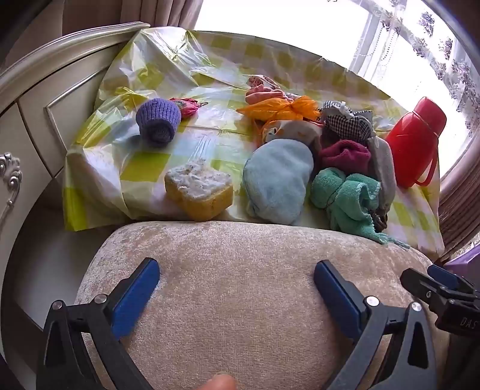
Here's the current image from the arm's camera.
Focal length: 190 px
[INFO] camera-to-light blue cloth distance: 0.182 metres
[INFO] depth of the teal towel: 0.168 metres
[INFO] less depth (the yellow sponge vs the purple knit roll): the yellow sponge
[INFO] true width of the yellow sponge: 0.065 metres
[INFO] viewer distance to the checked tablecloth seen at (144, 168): 0.213 metres
